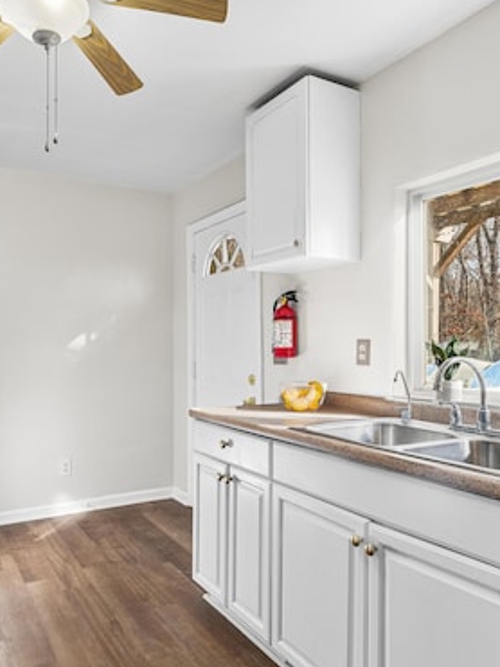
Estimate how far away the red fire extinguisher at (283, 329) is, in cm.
285.2
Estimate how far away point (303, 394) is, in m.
2.480
